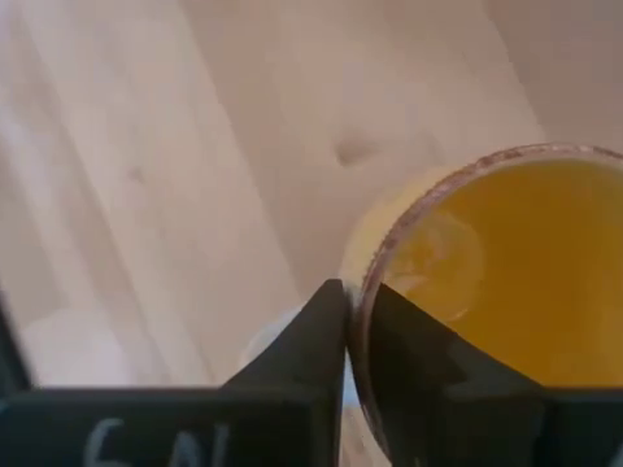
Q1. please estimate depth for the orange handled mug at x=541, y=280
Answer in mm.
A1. About 138 mm from the camera.

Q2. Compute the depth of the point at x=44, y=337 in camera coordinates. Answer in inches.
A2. The camera is 11 in from the point at x=44, y=337.

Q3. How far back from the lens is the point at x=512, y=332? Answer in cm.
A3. Depth: 14 cm.

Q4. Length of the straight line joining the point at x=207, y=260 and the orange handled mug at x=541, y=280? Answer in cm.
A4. The distance is about 17 cm.

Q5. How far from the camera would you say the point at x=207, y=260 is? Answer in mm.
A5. It's 237 mm away.

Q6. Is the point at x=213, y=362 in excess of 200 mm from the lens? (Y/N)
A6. Y

